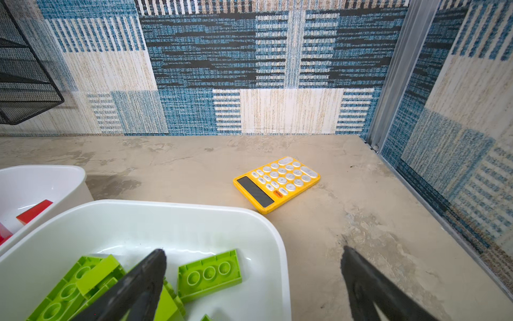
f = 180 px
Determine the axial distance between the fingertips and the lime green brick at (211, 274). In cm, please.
5.8 cm
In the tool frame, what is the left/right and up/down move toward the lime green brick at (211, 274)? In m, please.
Left: 0.043 m, then down: 0.103 m
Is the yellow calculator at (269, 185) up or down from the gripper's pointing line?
Down
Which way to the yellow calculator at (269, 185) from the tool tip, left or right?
Right
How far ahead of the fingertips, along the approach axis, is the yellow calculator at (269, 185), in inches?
7.2 in
